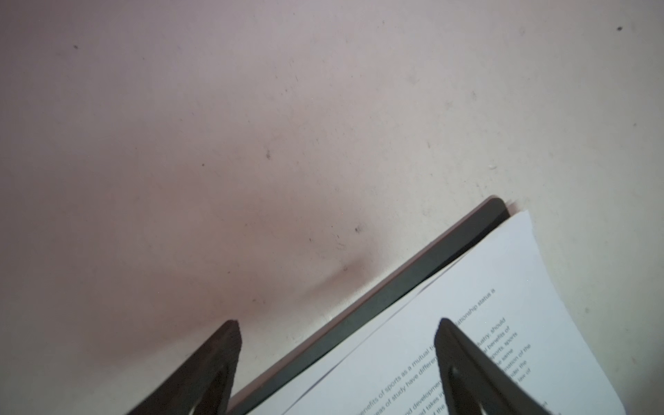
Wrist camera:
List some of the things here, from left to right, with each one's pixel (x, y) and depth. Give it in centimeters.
- dark gray clipboard: [468, 232], 13.3 cm
- white printed paper: [501, 294], 13.9 cm

